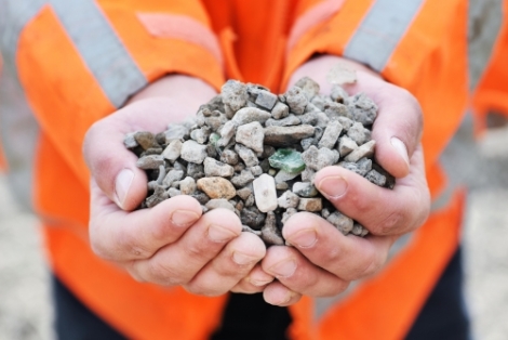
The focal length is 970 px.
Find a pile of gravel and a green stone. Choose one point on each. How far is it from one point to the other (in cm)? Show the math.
Pile of gravel: at (263, 155), depth ~ 53.3 cm
Green stone: at (288, 160), depth ~ 52.4 cm
Offset in the image plane ~ 1.4 cm
Depth offset = 53.3 - 52.4 = 0.9 cm
Total distance = sqrt(offset in the image plane**2 + depth offset**2) = sqrt(1.4**2 + 0.9**2) = 1.7 cm
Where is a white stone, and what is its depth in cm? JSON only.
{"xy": [265, 193], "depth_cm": 51.0}
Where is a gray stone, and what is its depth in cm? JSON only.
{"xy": [286, 134], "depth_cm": 52.7}
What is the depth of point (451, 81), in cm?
61.3
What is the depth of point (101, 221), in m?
0.521
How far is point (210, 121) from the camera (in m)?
0.536
